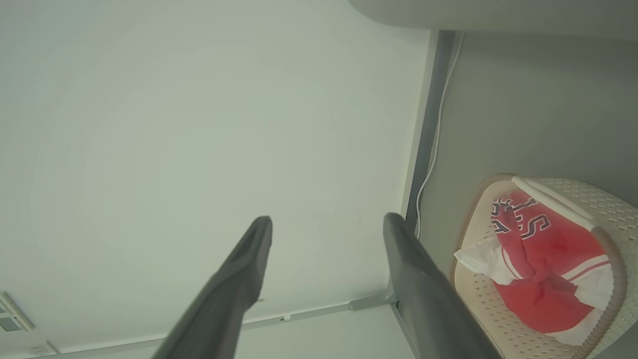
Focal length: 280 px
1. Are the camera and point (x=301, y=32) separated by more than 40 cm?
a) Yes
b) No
a)
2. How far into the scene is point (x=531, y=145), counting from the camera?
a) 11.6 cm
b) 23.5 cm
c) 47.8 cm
c)
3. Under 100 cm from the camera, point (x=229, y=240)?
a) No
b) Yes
b)
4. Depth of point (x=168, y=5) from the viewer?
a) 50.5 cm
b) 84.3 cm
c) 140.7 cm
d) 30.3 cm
a)
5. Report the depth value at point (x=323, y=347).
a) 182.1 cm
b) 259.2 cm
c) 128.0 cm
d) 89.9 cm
d)
